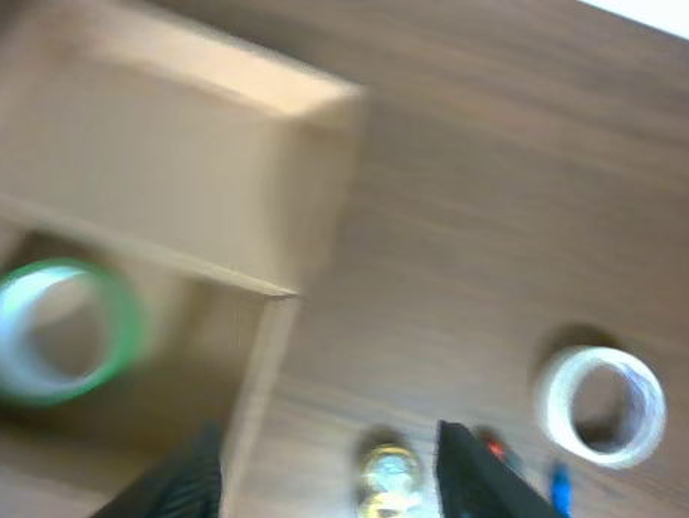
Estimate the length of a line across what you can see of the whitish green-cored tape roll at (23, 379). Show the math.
Actual size ≈ 9.8 cm
Edge pixels: (24, 266), (79, 395)
Size in pixels = √((79 - 24)² + (395 - 266)²) = 140 px
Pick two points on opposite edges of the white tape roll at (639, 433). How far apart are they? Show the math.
Actual size ≈ 9.1 cm
Edge pixels: (578, 455), (625, 354)
Size in pixels = √((625 - 578)² + (455 - 354)²) = 111 px
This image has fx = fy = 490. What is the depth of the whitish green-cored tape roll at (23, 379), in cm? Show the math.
Depth = focal length × actual size / size in pixels = 490 × 9.8 / 140 = 34.3 cm
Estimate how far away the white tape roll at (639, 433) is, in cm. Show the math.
Depth = focal length × actual size / size in pixels = 490 × 9.1 / 111 = 40.2 cm
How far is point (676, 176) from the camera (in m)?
0.439
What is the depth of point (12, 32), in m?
0.367
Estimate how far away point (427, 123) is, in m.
0.408
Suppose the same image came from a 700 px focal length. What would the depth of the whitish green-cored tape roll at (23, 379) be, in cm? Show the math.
Depth = focal length × actual size / size in pixels = 700 × 9.8 / 140 = 49.0 cm
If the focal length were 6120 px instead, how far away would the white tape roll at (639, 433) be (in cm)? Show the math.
Depth = focal length × actual size / size in pixels = 6120 × 9.1 / 111 = 501.7 cm
